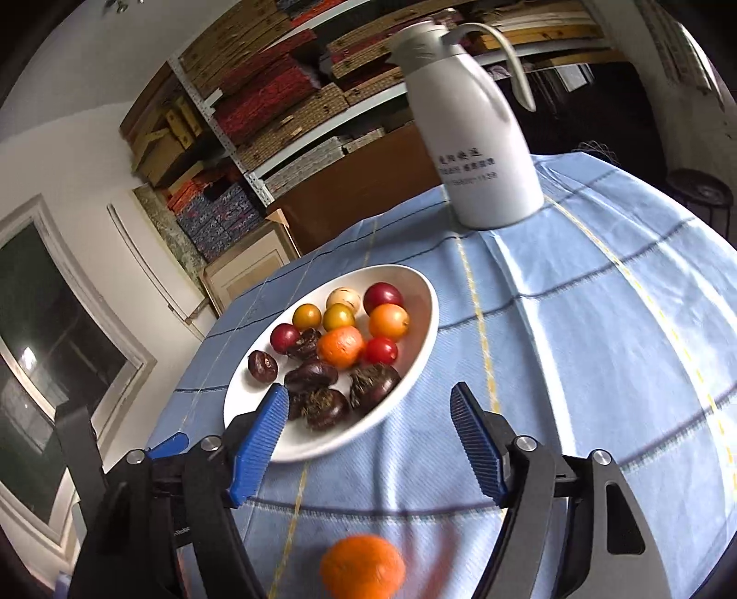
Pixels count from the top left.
**Question:** Work out how far the point at (297, 79) is from the camera's viewpoint. In m, please. Answer in JSON.
**Answer:** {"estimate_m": 0.770}

**Question:** Distance between the point at (376, 343) and the point at (349, 492) please
In m, please. Answer in JSON.
**Answer:** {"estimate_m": 0.122}

**Question:** Assess if the point at (337, 338) is at a larger distance from the camera than the point at (442, 223). Answer in JSON.
**Answer:** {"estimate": false}

